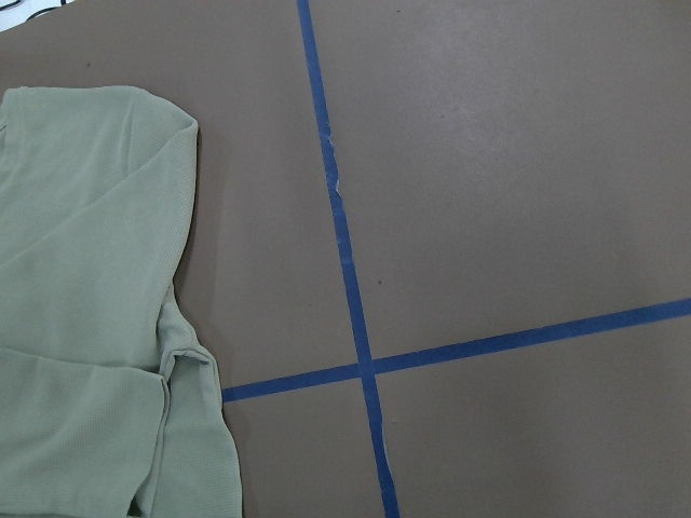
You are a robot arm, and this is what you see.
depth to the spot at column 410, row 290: 0.349 m
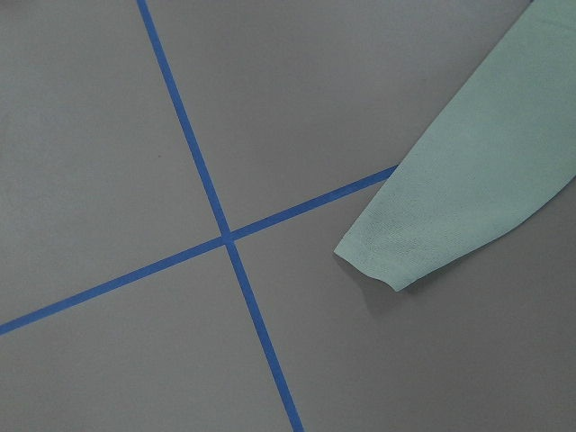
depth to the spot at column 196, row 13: 0.482 m
